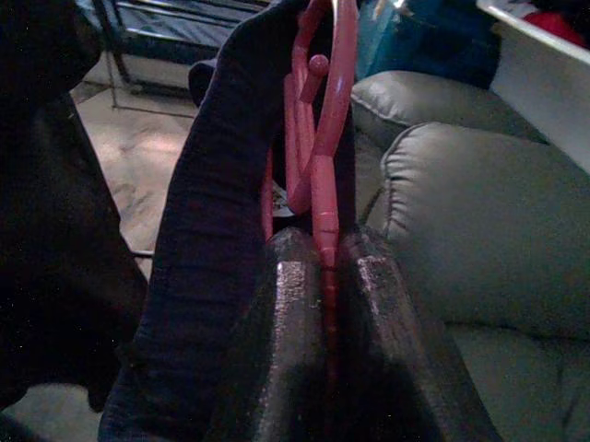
Q1. Between point (249, 162) and point (295, 164), what's the distance (centimeters)?
A1. About 3.0cm.

Q2. Between point (274, 83) and point (260, 138), what's the distance (centimeters)?
A2. About 2.4cm.

Q3. Between point (392, 309) and point (517, 260), what's the distance (centimeters)?
A3. About 41.3cm.

Q4. Identify the one closer to the camera: point (517, 260) or point (249, 162).
A4. Point (249, 162) is in front.

